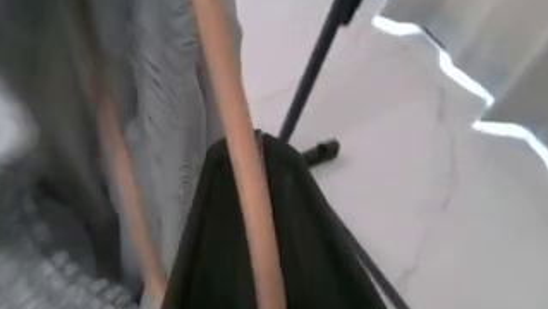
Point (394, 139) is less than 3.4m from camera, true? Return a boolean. true
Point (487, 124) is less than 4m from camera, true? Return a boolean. true
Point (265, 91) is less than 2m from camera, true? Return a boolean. true
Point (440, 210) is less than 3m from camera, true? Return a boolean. true
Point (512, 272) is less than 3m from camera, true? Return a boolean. true
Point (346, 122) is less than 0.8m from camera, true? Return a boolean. false
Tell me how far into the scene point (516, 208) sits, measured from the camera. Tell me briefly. 1.40m.
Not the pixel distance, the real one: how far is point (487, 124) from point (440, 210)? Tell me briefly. I get 0.33m.
